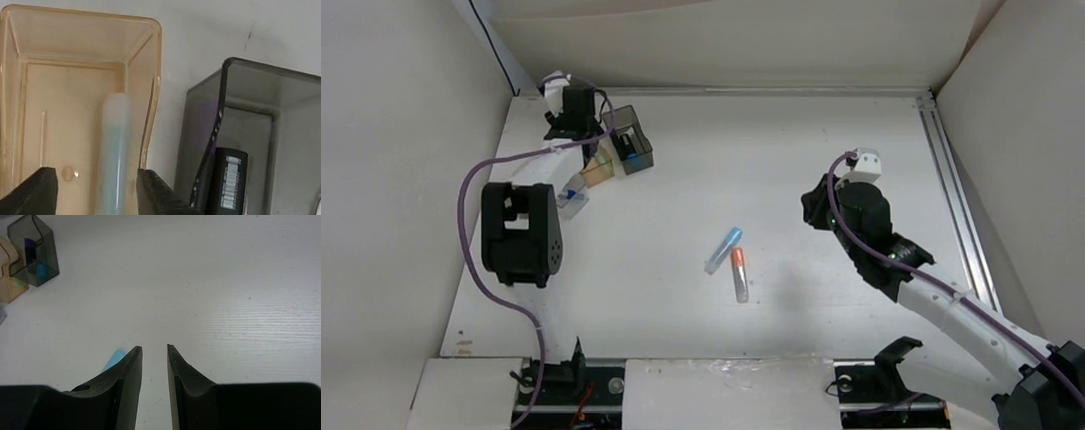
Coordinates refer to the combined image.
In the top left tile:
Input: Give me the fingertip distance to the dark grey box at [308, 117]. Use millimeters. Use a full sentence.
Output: Measured at the fingertips, my distance to the dark grey box at [308, 117] is 161 mm.
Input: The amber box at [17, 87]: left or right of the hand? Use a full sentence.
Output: The lateral correction needed for the amber box at [17, 87] is to the left.
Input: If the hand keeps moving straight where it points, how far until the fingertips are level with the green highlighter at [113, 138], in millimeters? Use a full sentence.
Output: The approach depth from the fingertips to the green highlighter at [113, 138] is about 74 mm.
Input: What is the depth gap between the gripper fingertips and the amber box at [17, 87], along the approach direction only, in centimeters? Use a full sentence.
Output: Measured along the approach axis, the fingertips are short of the amber box at [17, 87] by 9.5 cm.
